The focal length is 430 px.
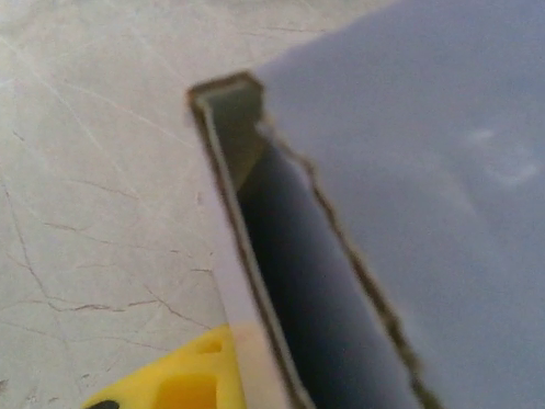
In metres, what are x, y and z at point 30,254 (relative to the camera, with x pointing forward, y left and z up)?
(0.141, 0.082, -0.017)

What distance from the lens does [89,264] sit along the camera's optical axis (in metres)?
0.144

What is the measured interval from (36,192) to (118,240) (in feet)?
0.109

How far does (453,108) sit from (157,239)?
0.129 metres

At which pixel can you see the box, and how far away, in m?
[454,148], 0.176 m

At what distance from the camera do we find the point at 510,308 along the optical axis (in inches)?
6.61

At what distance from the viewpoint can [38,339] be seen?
138mm

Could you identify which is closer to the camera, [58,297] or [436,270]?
[58,297]

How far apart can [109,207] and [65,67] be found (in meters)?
0.055

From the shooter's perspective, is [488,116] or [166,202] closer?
[166,202]

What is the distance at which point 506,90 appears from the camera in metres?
0.183

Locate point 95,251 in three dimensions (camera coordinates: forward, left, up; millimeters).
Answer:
(145, 61, -16)

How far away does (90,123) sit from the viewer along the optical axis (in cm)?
15.1

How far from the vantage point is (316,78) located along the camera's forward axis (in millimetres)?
171

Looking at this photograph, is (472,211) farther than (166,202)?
Yes

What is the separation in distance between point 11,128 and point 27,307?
0.062 meters

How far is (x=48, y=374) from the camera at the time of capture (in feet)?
0.449

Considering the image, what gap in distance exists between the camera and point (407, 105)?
0.176m
